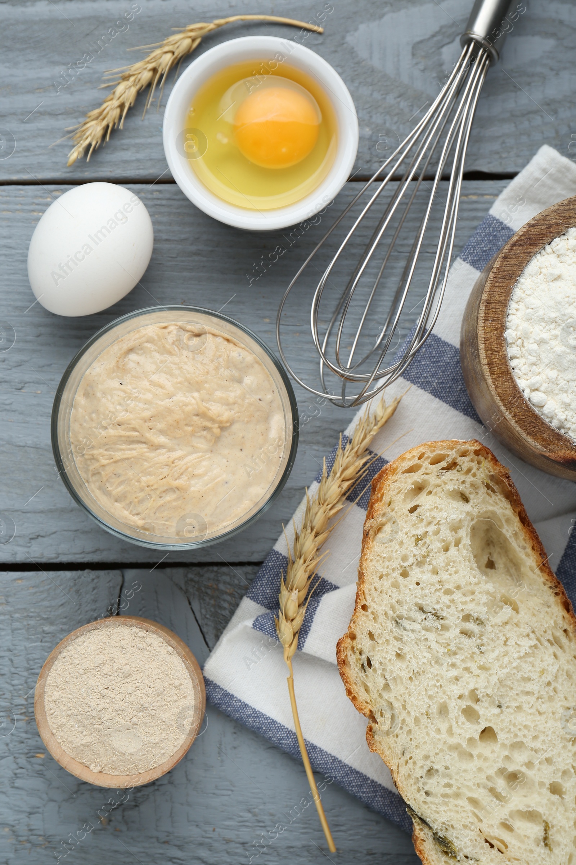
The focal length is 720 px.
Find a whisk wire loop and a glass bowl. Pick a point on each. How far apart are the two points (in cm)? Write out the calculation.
Whisk wire loop: at (393, 220), depth ≈ 31.0 cm
Glass bowl: at (187, 522), depth ≈ 27.3 cm
Difference across the image ≈ 15.0 cm
Depth difference = 31.0 - 27.3 = 3.7 cm
Distance = √(difference across the image² + depth difference²) = √(15.0² + 3.7²) = 15.4 cm
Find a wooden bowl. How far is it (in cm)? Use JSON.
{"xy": [101, 775], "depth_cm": 28.4}
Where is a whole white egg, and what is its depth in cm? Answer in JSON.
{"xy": [90, 249], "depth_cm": 27.4}
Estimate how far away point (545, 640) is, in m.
0.276
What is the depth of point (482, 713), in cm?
27.2
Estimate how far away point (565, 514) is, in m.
0.302
